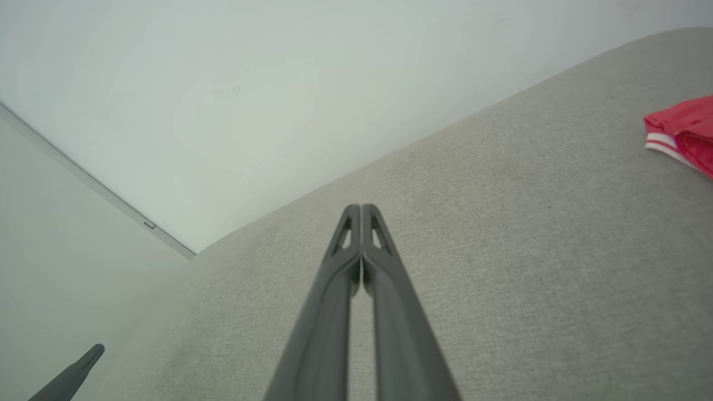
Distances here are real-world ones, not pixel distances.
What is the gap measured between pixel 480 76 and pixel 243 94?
54.5cm

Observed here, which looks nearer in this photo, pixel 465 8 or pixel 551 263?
pixel 551 263

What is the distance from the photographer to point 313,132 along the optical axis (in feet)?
2.339

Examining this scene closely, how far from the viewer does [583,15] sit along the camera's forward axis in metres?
0.488

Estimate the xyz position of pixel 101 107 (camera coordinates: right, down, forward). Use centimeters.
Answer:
(-71.9, -26.1, 76.0)

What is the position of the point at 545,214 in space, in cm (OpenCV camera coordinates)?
(16.0, 1.2, 23.3)

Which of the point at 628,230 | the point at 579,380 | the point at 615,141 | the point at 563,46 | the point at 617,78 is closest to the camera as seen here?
the point at 579,380

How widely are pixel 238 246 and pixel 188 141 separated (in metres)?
0.409

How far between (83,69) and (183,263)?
0.711 metres

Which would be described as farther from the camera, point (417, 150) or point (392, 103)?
point (392, 103)

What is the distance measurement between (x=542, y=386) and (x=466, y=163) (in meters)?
0.241

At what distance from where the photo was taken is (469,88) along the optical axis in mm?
595

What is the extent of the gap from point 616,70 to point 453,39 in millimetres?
300

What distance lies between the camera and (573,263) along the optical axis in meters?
0.195

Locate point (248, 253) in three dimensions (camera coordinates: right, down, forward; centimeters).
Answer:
(-19.7, 9.7, 51.1)

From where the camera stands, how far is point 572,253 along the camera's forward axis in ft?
0.656

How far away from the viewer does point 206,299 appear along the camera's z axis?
472 millimetres

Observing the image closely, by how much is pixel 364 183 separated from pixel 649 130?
0.337m

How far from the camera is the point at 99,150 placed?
86.1 cm

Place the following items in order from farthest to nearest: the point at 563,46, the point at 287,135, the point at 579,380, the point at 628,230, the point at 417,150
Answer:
the point at 287,135
the point at 563,46
the point at 417,150
the point at 628,230
the point at 579,380

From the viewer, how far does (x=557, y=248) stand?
20.9 centimetres

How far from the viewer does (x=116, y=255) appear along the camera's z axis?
36.45 inches

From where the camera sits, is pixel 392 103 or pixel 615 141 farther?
pixel 392 103
